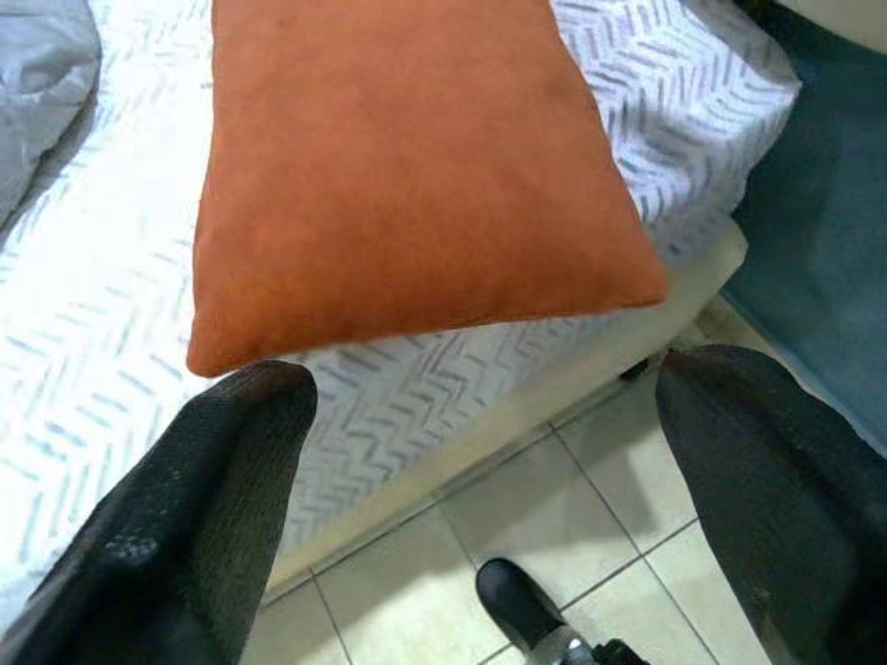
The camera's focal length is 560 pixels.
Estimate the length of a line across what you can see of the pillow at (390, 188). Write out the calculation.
Real size ≈ 21.7 cm
Edge pixels: (204, 188), (625, 188)
Size in the image = 625 − 204 = 421 px
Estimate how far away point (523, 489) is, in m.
0.740
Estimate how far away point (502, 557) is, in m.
0.709
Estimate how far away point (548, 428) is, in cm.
77.0
